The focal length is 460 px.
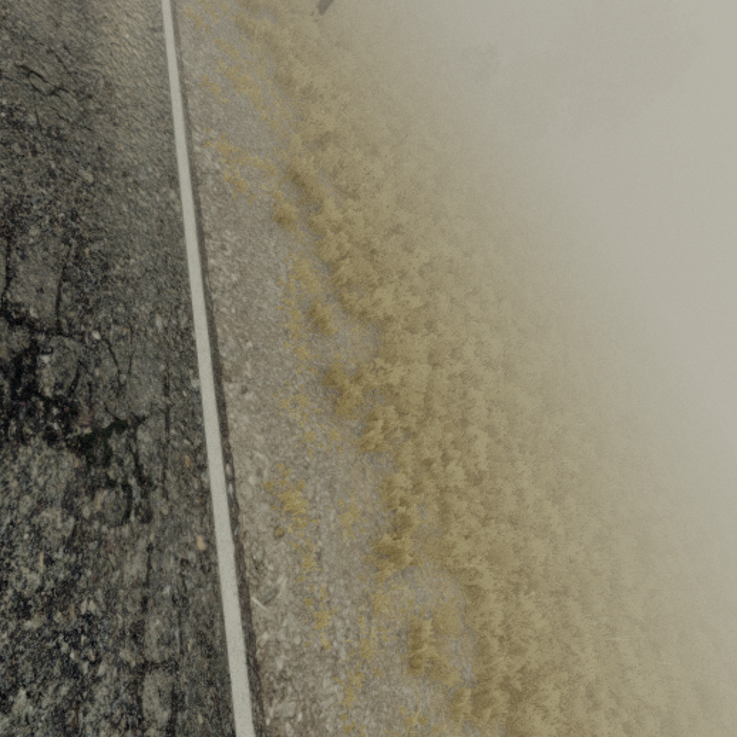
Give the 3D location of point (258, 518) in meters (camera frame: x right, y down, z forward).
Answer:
(-1.15, 1.56, 4.91)

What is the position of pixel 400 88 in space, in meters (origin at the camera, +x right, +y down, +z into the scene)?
(1.25, -10.79, 17.00)

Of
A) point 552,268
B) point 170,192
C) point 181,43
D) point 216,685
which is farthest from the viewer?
point 552,268

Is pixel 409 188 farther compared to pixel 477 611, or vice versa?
pixel 409 188

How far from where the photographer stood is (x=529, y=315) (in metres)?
14.9

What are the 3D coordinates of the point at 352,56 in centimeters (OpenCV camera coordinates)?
(-49, -966, 1363)

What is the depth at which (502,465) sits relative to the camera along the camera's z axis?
29.0ft

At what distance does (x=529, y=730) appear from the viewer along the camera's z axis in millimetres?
6105

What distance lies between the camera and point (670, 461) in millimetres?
19940

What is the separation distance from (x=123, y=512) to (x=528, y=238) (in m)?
20.7

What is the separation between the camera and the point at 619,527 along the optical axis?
11715 millimetres

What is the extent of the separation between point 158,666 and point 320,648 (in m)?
1.72

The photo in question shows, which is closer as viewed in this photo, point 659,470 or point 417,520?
point 417,520

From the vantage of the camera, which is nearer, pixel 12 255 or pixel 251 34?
pixel 12 255

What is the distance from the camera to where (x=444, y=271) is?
11.1 m

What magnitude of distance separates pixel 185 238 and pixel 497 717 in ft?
23.9

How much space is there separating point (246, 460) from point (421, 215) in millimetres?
9085

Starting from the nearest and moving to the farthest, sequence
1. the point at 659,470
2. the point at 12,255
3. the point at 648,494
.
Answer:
1. the point at 12,255
2. the point at 648,494
3. the point at 659,470

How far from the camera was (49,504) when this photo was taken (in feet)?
11.6

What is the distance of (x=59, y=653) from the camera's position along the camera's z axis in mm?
3216

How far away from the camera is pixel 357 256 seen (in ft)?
27.2

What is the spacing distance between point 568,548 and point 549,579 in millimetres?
1148
